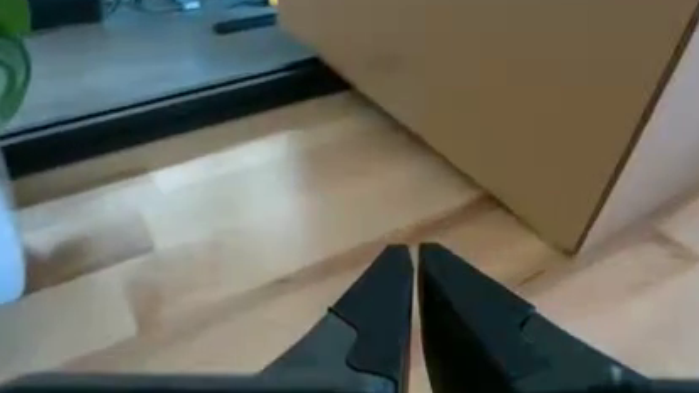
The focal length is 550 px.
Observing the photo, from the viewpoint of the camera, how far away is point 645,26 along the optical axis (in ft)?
0.561

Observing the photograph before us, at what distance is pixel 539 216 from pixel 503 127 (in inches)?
1.65

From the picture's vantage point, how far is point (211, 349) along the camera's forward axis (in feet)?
0.641

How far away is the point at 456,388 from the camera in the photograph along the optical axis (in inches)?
2.79

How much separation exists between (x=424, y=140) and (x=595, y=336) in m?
0.131

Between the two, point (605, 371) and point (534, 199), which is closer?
point (605, 371)

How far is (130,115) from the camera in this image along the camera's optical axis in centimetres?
29.4

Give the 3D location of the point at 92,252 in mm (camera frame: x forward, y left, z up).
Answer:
(236, 111, -24)

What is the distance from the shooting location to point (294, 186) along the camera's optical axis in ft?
0.905

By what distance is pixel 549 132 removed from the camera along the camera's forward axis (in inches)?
8.55

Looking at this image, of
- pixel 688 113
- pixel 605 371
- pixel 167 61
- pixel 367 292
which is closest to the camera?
pixel 605 371

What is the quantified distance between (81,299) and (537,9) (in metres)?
0.208

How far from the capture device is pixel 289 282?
222 mm

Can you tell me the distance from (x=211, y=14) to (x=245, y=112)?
260.3cm

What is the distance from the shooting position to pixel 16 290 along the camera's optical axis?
8.27 inches

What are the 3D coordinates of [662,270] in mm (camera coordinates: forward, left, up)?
(225, -129, -31)

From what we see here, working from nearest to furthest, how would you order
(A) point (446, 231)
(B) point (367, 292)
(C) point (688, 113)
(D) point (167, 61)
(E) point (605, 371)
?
(E) point (605, 371) < (B) point (367, 292) < (C) point (688, 113) < (A) point (446, 231) < (D) point (167, 61)

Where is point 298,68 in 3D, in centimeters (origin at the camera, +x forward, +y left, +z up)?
(34.6, 3.3, 8.2)

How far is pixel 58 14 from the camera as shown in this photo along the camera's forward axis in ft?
8.541

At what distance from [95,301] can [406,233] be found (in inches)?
5.16

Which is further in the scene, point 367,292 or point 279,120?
point 279,120

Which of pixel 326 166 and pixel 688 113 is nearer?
pixel 688 113

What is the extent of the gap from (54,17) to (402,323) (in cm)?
303.2
